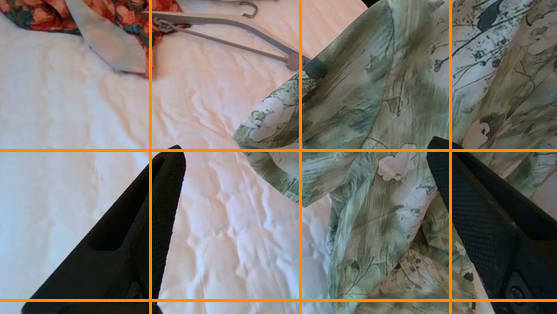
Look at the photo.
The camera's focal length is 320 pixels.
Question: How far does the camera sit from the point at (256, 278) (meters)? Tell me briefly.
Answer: I'd say 0.462m.

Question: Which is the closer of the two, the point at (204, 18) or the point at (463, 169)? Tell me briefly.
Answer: The point at (463, 169), I think.

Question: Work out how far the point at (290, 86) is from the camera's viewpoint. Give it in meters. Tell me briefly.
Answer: The point at (290, 86) sits about 0.247m away.

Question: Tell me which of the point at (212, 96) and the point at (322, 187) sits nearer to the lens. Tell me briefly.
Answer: Looks like the point at (322, 187).

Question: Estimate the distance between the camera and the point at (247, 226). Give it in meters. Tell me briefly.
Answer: It's 0.514m away.

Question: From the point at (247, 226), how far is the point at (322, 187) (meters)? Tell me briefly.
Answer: approx 0.213m

